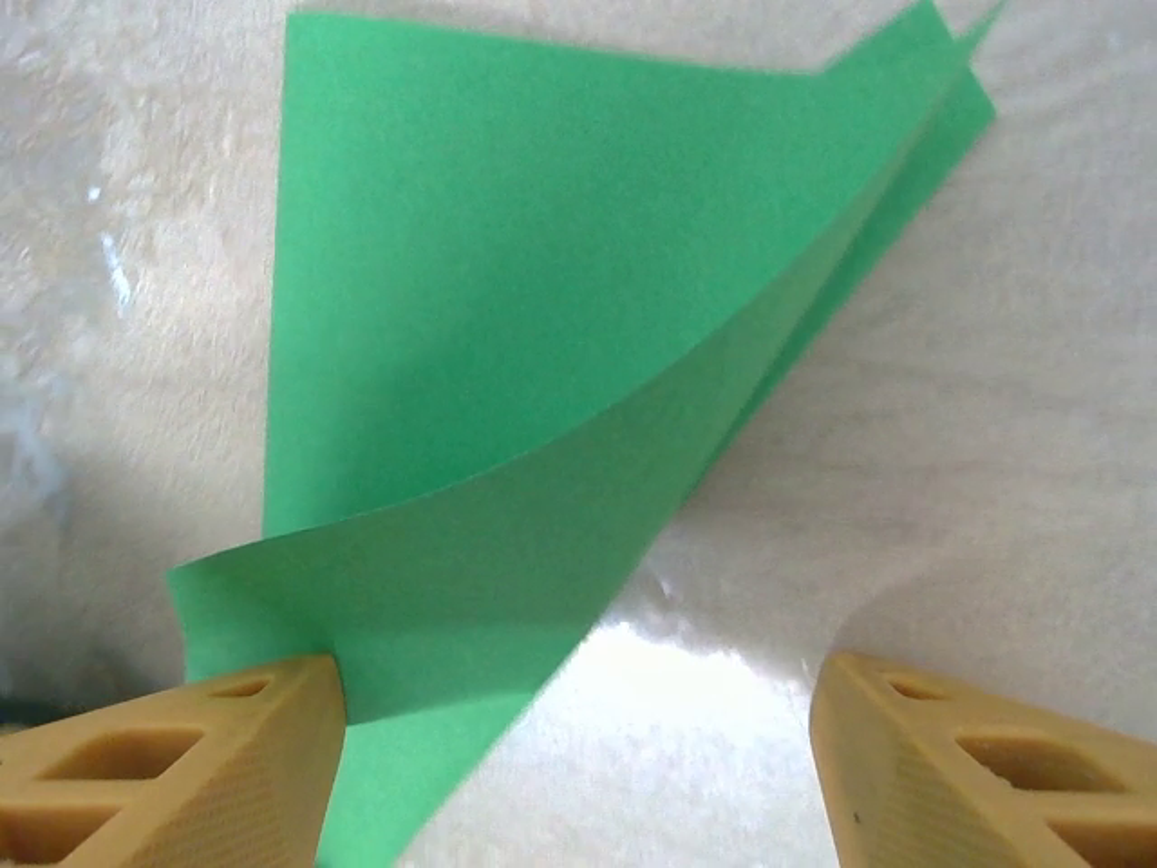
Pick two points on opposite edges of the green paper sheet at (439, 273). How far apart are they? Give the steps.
Real span ≈ 7.1 cm
Edges: (283, 150), (699, 478)
Span in the image = √((699 − 283)² + (478 − 150)²) = 530 px
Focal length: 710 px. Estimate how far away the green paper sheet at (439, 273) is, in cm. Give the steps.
Distance = focal length × real span / span in the image = 710 × 7.1 / 530 = 9.5 cm
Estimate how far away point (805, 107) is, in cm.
7.6
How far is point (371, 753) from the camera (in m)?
0.111
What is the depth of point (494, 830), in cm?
11.7
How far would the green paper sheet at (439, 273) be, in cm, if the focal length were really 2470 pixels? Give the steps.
Distance = focal length × real span / span in the image = 2470 × 7.1 / 530 = 33.1 cm
